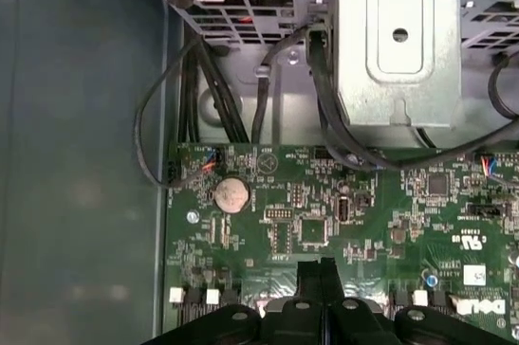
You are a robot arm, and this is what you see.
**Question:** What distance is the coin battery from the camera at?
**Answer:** ~220 millimetres

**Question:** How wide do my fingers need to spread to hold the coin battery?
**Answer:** ~22 millimetres

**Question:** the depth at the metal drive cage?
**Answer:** ~148 millimetres

